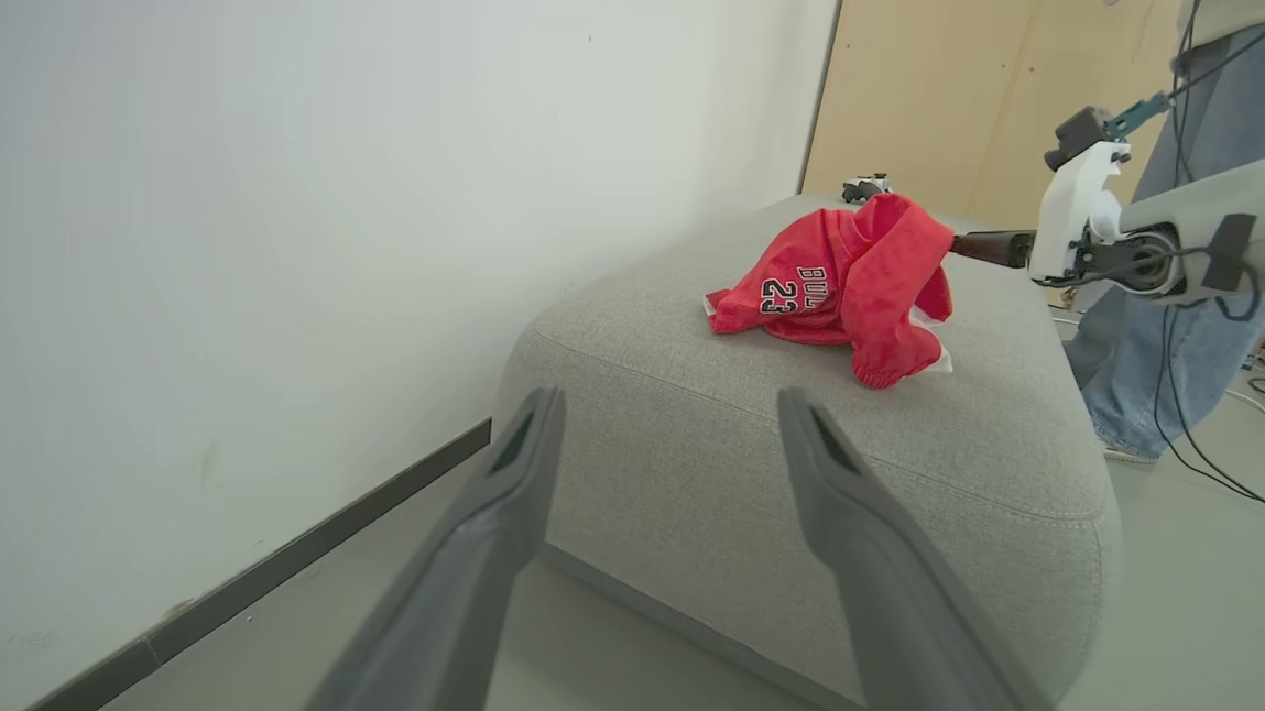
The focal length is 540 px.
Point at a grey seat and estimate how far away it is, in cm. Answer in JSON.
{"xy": [750, 428], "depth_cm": 44.0}
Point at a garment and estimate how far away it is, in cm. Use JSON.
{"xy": [847, 285], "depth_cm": 42.3}
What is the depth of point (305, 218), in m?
0.53
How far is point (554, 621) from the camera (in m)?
0.61
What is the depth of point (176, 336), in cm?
46.0
